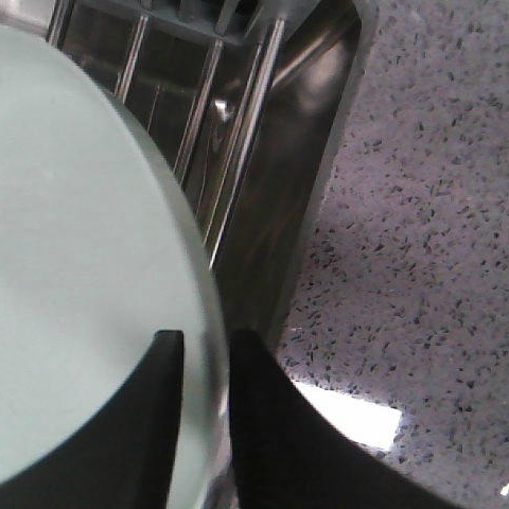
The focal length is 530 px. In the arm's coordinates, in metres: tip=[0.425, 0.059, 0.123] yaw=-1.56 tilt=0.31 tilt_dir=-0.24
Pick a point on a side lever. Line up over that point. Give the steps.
Side lever: at (115, 466)
Where the gripper would land: (210, 370)
Error right in the picture: about -0.017 m
Error up in the picture: about 0.005 m, after correcting for the viewing angle (in raw pixels, the point is below the landing spot)
Picture right, in the arm's axes = (cos(yaw), sin(yaw)) = (cos(-1.56), sin(-1.56)) = (0.011, -1.000)
Picture up, in the arm's axes = (-sin(yaw), cos(yaw)) = (1.000, 0.011)
Move = error right * picture right + error up * picture up = -0.017 * (0.011, -1.000) + 0.005 * (1.000, 0.011) = (0.005, 0.017) m
Target = tip + move = (0.425, 0.059) + (0.005, 0.017) = (0.430, 0.076) m
Length of the move = sqrt(0.005^2 + 0.017^2) = 0.018 m
Lined up before moving (within 0.02 m)? 0.018 < 0.02, so yes
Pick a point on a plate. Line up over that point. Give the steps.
Plate: at (36, 249)
Where the gripper would land: (210, 370)
Error right in the picture: about -0.049 m
Error up in the picture: about 0.023 m
Picture right, in the arm's axes = (cos(yaw), sin(yaw)) = (cos(-1.56), sin(-1.56)) = (0.011, -1.000)
Picture up, in the arm's axes = (-sin(yaw), cos(yaw)) = (1.000, 0.011)
Move = error right * picture right + error up * picture up = -0.049 * (0.011, -1.000) + 0.023 * (1.000, 0.011) = (0.022, 0.049) m
Target = tip + move = (0.425, 0.059) + (0.022, 0.049) = (0.447, 0.108) m
Length of the move = sqrt(0.022^2 + 0.049^2) = 0.054 m
Lined up before moving (within 0.02 m)? 0.054 >= 0.02, so no
